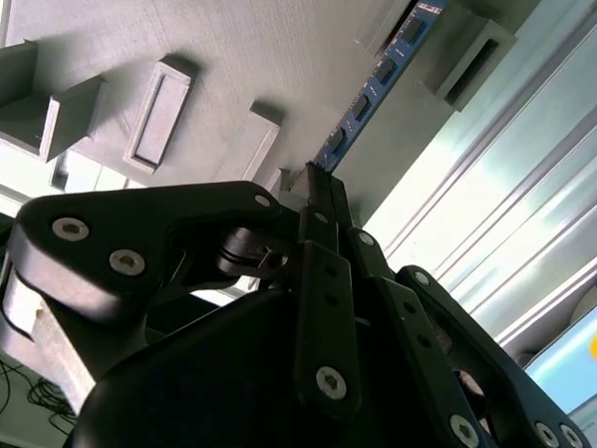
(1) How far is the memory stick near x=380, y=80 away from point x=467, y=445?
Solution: About 4.8 inches, straight-line.
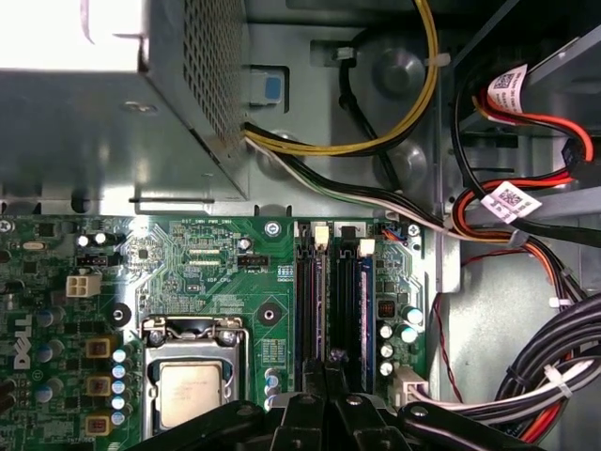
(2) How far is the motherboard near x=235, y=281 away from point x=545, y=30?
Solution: About 6.5 inches, straight-line.
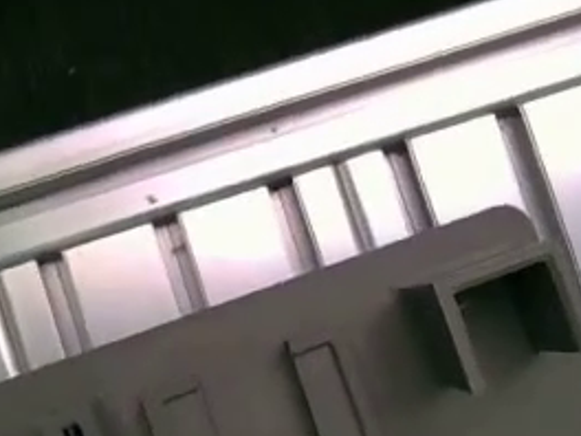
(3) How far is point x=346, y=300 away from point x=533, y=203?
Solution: About 2.8 inches, straight-line.
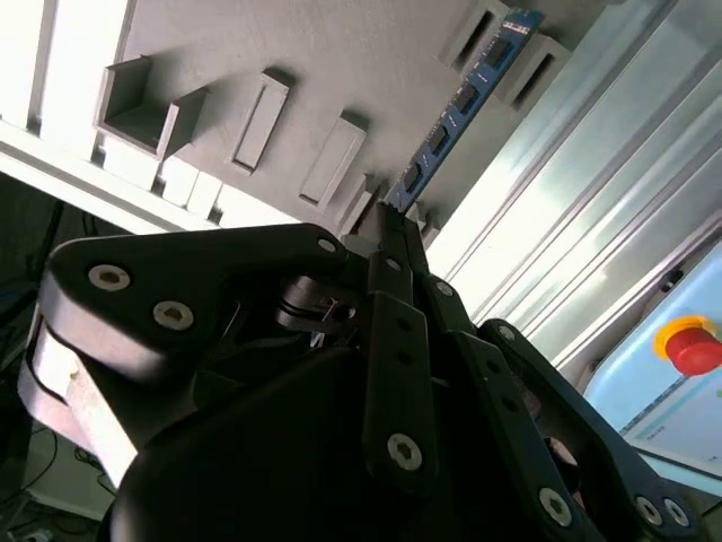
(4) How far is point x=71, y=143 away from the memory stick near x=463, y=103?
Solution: About 9.7 inches, straight-line.
